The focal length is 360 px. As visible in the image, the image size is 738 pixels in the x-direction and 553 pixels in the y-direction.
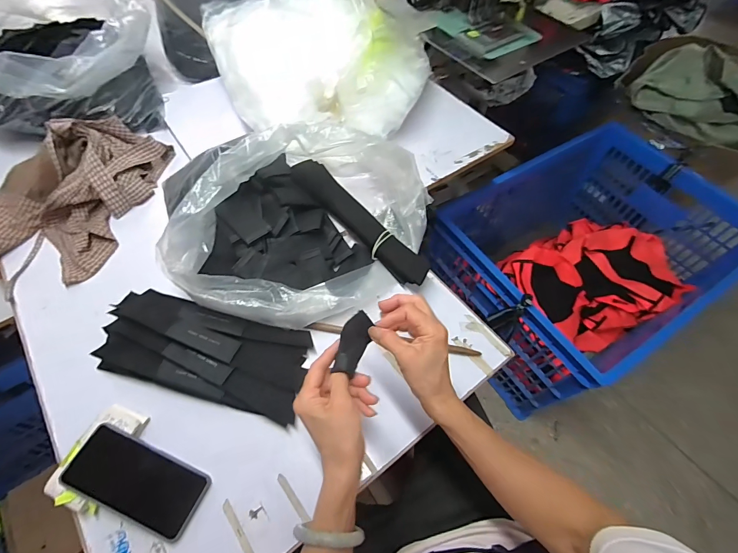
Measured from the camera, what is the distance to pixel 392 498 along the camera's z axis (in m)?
0.558

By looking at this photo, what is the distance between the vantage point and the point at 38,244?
25.34 inches

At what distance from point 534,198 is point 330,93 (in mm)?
1051

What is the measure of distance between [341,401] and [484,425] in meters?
0.157

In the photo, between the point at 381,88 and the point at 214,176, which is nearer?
the point at 214,176

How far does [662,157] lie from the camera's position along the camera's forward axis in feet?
4.024

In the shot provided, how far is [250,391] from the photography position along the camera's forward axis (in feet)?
1.646

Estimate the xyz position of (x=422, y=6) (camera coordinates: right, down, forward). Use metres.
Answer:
(0.143, -0.726, 0.982)

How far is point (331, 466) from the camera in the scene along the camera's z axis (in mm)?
340

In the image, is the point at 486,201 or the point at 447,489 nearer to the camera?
the point at 447,489

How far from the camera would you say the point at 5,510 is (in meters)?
0.949

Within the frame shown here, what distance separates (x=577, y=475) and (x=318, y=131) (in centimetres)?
127.5

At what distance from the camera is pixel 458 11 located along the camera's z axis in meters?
0.965

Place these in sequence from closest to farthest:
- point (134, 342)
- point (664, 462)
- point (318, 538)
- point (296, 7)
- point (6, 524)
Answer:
point (318, 538)
point (134, 342)
point (296, 7)
point (6, 524)
point (664, 462)

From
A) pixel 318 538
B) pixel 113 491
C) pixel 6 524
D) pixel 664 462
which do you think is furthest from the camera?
pixel 664 462

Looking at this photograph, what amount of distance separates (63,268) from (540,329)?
101.8cm

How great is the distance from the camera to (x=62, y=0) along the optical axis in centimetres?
80.9

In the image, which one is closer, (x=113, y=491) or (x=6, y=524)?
(x=113, y=491)

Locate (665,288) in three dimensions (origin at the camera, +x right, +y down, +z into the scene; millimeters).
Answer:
(1038, 44, 1286)

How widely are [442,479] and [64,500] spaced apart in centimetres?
50.9

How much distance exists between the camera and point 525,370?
1.089 metres

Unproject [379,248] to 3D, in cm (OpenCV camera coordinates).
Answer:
(1.8, -4.6, 61.0)

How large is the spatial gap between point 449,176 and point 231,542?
0.718m
